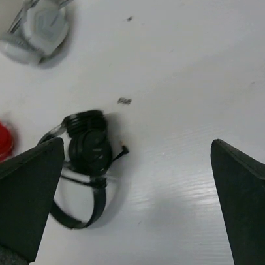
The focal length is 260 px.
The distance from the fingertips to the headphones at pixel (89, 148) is 0.237 m.
